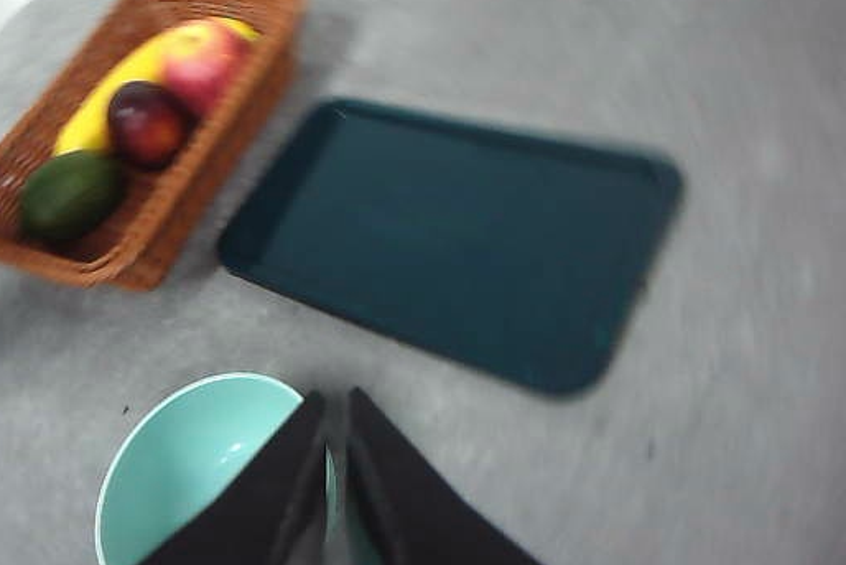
Estimate the straight-line distance from the gripper tips to the wicker basket at (163,241). (Unit: meters)
0.395 m
how much further forward from the fingertips to the maroon fruit at (147,121)
(Unit: meters)
0.425 m
Work out how far left or right the avocado at (69,193) is from the claw. (Unit: meters)
0.186 m left
Estimate how much forward motion is left before the fingertips come level with the avocado at (69,193). (Unit: meters)
0.398 m
